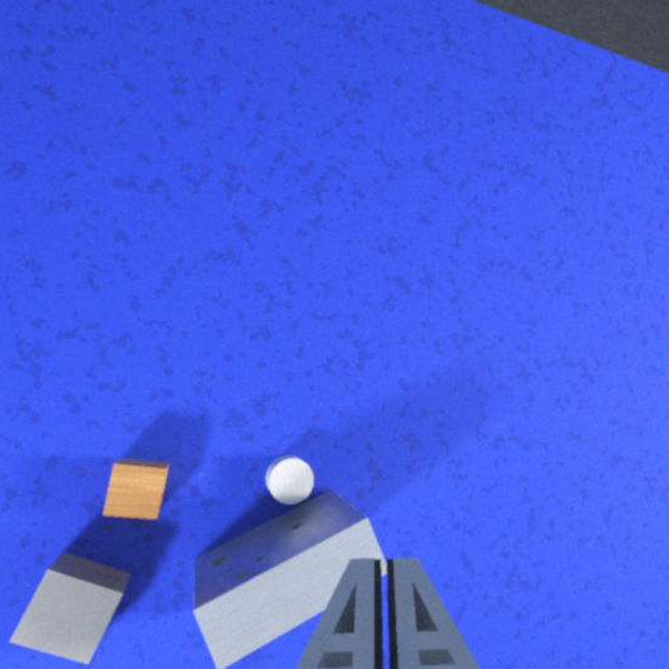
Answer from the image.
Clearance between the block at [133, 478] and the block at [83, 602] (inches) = 1.4
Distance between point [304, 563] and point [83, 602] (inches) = 5.3
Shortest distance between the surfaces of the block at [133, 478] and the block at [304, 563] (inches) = 1.6
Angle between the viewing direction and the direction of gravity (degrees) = 15
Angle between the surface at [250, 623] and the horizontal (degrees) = 0
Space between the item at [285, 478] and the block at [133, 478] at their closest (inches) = 2.6
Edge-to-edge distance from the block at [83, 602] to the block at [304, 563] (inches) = 1.6
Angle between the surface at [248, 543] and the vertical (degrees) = 0
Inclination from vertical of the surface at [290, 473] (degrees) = 90
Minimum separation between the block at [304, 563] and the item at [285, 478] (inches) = 0.3
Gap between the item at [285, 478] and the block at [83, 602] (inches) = 4.0
